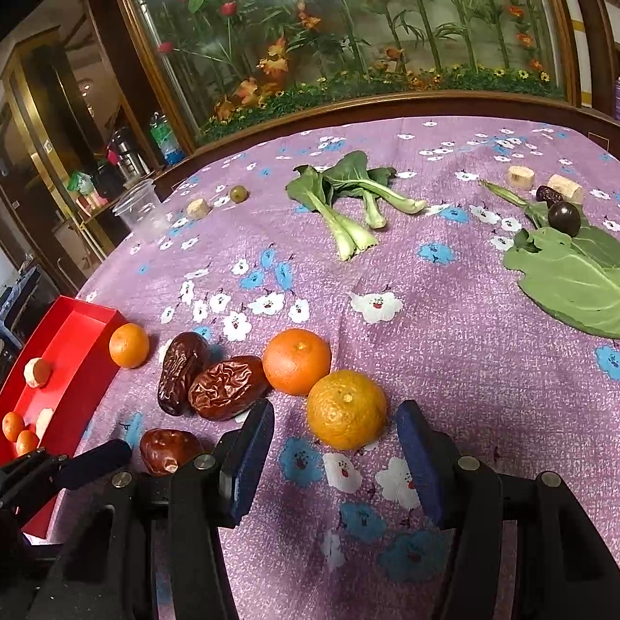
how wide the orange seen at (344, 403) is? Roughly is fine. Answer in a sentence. The orange seen at (344, 403) measures 3 centimetres across.
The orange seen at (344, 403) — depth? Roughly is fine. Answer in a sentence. The distance from the camera to the orange seen at (344, 403) is 11 centimetres.
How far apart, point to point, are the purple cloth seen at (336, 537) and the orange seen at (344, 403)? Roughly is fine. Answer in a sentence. As the crow flies, the purple cloth seen at (336, 537) to the orange seen at (344, 403) is 5 centimetres.
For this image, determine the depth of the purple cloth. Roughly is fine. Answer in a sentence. Along the camera's viewing axis, the purple cloth is 9 centimetres out.
